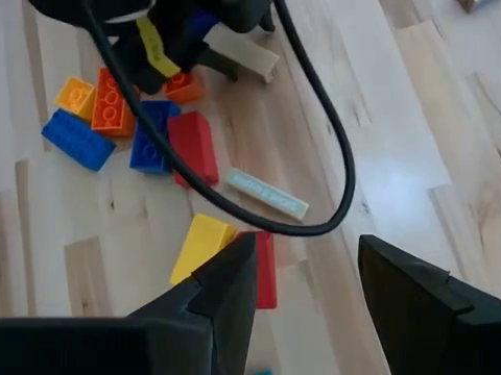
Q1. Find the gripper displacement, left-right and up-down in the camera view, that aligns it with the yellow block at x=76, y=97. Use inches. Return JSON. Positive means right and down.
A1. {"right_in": -8.1, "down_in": -1.0}

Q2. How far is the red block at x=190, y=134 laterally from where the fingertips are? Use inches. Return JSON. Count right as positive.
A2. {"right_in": -3.3}

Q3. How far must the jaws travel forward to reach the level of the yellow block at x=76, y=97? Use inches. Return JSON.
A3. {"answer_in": 9.5}

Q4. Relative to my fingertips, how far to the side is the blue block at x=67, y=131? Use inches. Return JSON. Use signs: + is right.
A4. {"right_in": -8.2}

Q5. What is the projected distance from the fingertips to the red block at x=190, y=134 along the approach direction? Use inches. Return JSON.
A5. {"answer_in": 7.5}

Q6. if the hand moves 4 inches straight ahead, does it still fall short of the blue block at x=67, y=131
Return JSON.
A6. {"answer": true}

